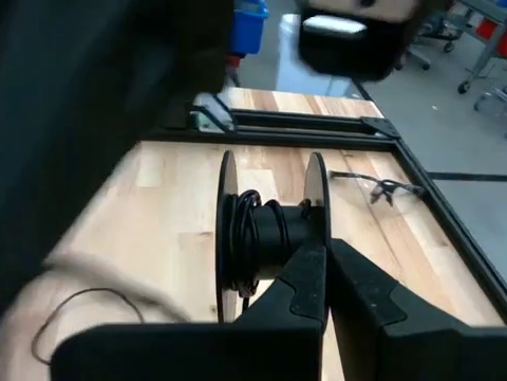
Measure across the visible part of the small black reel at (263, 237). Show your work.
Physical size ≈ 3.7 cm
Edge pixels: (216, 237), (330, 237)
Size in the image = 330 − 216 = 114 px
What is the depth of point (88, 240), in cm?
35.1
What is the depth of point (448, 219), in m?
0.479
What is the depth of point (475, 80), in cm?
329.0
